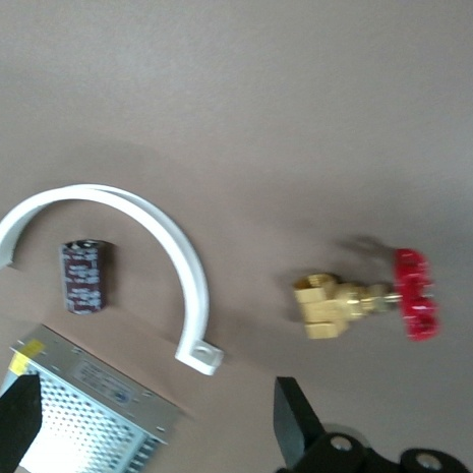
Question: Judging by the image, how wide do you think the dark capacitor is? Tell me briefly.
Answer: Probably around 3.4 centimetres.

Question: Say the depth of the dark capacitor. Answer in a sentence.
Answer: That's 26.5 centimetres.

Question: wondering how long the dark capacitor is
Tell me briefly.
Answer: Probably 5.0 centimetres.

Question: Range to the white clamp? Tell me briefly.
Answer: Roughly 25.3 centimetres from the viewpoint.

